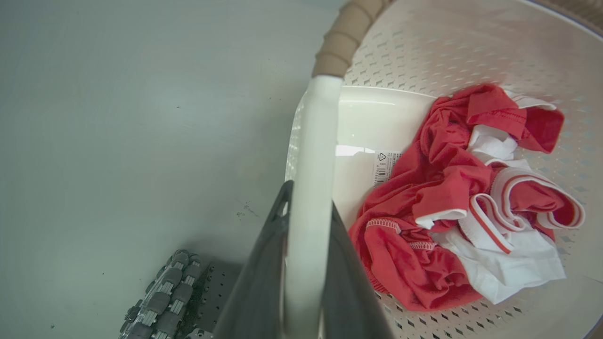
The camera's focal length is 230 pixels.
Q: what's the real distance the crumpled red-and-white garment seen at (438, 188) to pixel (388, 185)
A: About 44mm.
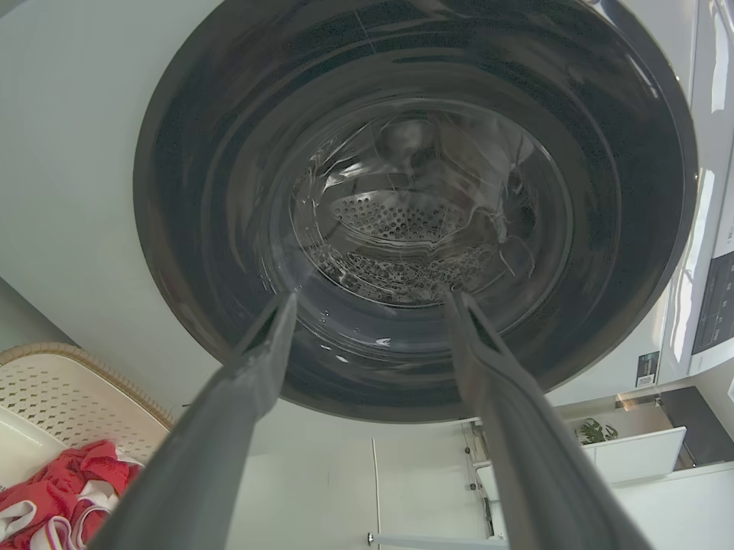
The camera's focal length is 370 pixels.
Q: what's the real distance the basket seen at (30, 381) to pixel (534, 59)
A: About 550mm.
